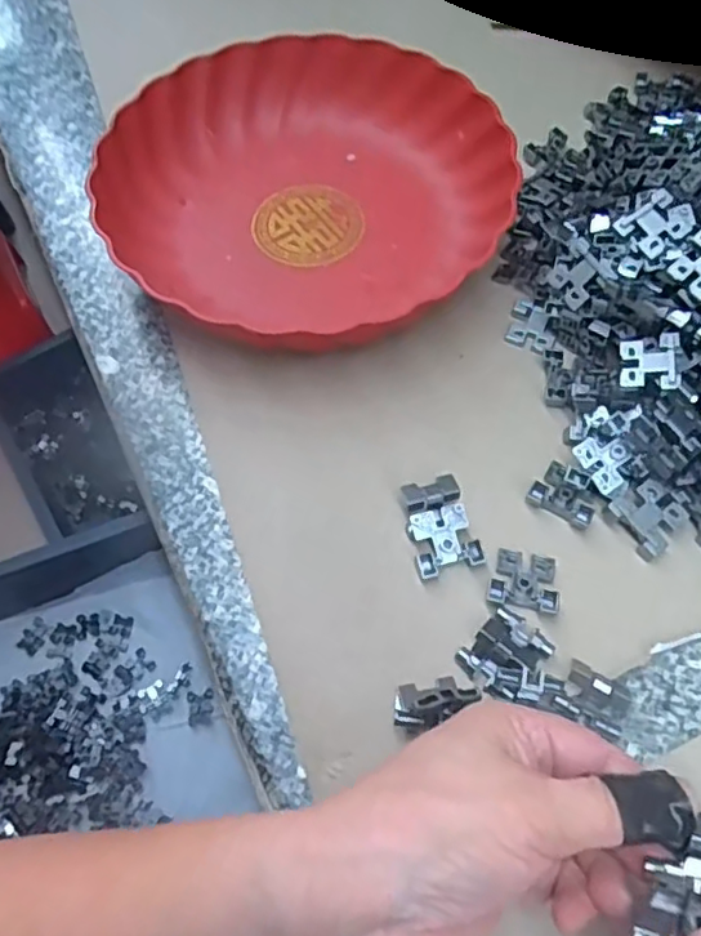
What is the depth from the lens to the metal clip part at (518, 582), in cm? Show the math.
Opposite edges: (489, 585), (560, 597)
Real size parallel to the image plane ≈ 3.4 cm
Size in the image = √((560 - 489)² + (597 - 585)²) = 72 px
Focal length ≈ 750 px
Depth = focal length · real size / size in the image = 750 · 3.4 / 72 = 35.4 cm
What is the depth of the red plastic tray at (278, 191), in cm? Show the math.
Opposite edges: (86, 189), (520, 189)
Real size parallel to the image plane ≈ 26.6 cm
Size in the image = 520 - 86 = 434 px
Depth = focal length · real size / size in the image = 750 · 26.6 / 434 = 46.0 cm
